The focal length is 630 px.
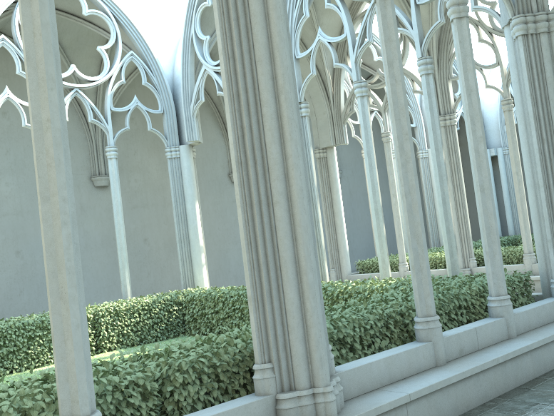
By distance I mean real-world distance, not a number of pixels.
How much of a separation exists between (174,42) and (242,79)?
11.6 metres

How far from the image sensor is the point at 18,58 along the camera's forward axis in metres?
12.2

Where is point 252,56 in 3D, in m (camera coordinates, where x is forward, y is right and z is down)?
(4.65, -0.18, -1.11)

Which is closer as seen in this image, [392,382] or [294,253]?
[294,253]

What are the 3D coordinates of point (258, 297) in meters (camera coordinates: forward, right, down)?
(4.54, -0.13, 0.64)

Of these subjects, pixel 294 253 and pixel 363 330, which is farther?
pixel 363 330

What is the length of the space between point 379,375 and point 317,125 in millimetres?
12475

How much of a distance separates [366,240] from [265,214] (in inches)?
783

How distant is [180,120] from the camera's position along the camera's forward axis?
1431cm

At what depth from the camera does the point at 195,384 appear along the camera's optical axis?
4597 mm

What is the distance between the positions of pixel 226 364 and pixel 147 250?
45.2 ft

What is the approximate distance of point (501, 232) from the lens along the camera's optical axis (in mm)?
22731

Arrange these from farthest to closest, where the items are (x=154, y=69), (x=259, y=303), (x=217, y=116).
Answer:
(x=217, y=116)
(x=154, y=69)
(x=259, y=303)

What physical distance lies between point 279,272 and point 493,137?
20.1 meters

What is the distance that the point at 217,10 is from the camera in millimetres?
4665

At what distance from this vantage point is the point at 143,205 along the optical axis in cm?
1825

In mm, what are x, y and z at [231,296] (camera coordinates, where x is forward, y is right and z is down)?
(11331, -812, 1577)

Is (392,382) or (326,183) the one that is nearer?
(392,382)

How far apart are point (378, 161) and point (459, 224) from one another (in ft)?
37.1

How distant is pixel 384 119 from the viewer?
617 inches

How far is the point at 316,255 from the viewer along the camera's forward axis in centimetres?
489

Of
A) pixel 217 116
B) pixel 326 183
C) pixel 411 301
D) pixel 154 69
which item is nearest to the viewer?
pixel 411 301

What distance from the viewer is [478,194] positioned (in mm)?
6678
